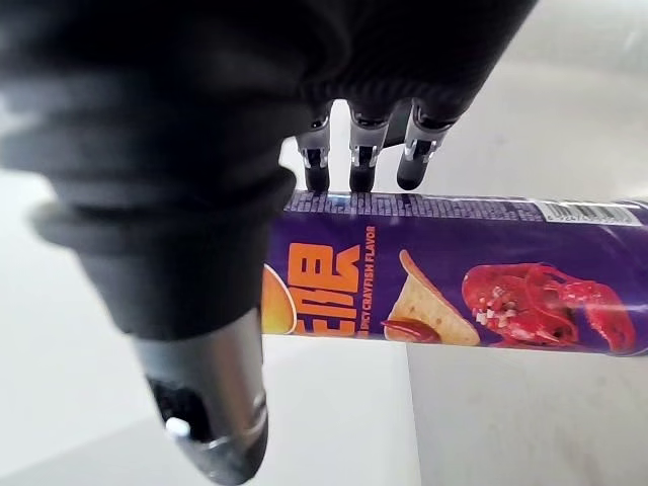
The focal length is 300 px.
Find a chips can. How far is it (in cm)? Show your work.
Pixel: (500, 272)
Endpoints: (454, 343), (458, 197)
Apparent size = √((458 − 454)² + (343 − 197)²) = 146 px
True size ≈ 6.2 cm
Depth = focal length × true size / apparent size = 300 × 6.2 / 146 = 12.7 cm
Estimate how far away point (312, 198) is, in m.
0.132
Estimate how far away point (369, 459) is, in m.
0.483
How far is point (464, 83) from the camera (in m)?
0.071
